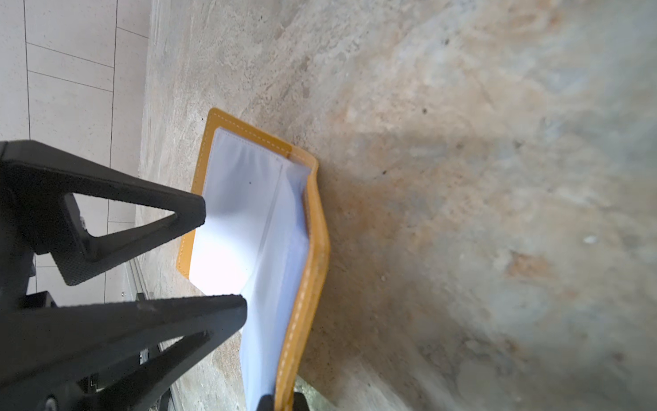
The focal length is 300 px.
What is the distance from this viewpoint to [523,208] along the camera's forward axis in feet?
0.27

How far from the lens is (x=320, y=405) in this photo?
0.13 meters

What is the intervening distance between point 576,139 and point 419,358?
67mm

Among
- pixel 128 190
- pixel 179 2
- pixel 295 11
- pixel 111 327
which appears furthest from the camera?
pixel 179 2

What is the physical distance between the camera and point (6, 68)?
0.42 meters

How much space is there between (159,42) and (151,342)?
1.521ft

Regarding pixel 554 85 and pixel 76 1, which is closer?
pixel 554 85

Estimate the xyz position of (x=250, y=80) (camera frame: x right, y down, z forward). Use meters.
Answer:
(-0.053, -0.075, 0.198)

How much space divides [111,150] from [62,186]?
530 mm

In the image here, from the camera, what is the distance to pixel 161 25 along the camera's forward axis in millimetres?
414

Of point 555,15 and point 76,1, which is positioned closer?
point 555,15

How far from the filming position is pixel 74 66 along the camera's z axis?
1.536 ft

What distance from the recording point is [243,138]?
0.15 meters

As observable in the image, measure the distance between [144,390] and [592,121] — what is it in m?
0.15

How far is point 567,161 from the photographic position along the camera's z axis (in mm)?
78

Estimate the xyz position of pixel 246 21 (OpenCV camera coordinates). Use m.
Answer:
(-0.058, -0.115, 0.207)

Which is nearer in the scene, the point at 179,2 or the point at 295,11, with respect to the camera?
the point at 295,11

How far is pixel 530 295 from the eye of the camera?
0.08m

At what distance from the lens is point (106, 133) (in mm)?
521

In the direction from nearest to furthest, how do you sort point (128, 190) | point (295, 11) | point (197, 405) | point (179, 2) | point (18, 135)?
point (128, 190) < point (295, 11) < point (197, 405) < point (179, 2) < point (18, 135)

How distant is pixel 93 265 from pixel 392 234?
152 millimetres

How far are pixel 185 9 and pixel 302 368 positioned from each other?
357 millimetres

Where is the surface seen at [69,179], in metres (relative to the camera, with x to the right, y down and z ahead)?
(-0.114, -0.011, 0.115)
